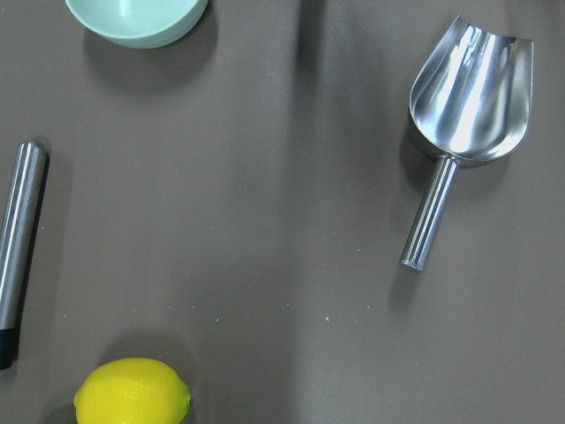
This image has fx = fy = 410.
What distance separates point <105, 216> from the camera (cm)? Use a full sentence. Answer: From where the picture was taken, point <105, 216> is about 38.2 cm away.
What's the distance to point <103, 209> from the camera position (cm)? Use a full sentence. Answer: By my estimate, point <103, 209> is 38.3 cm from the camera.
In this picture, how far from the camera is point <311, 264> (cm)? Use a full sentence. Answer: From the lens, point <311, 264> is about 36.2 cm away.
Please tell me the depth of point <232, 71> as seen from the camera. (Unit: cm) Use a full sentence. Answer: Point <232, 71> sits 39.1 cm from the camera.
